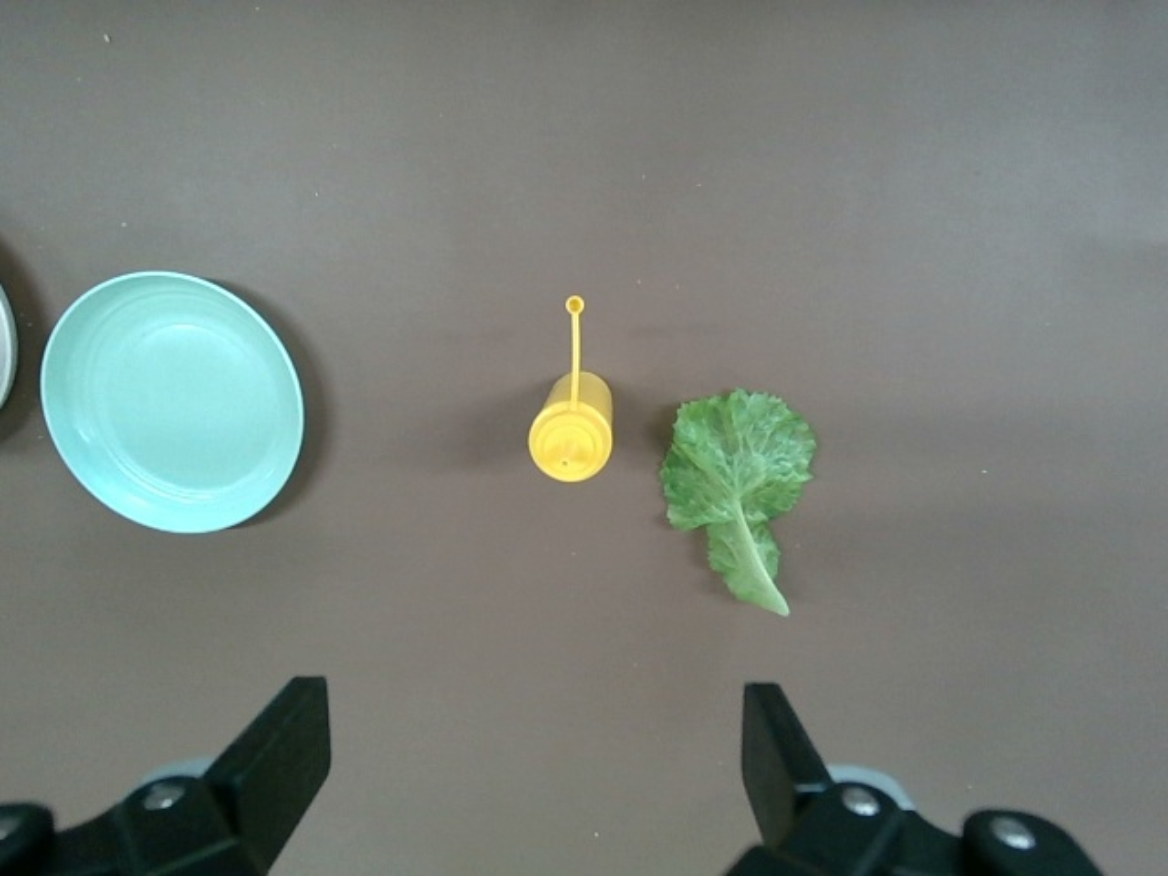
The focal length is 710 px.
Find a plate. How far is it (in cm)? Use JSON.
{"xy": [172, 400], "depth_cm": 54.4}
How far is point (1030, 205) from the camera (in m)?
0.498
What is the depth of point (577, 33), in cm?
48.4
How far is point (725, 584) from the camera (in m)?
0.568
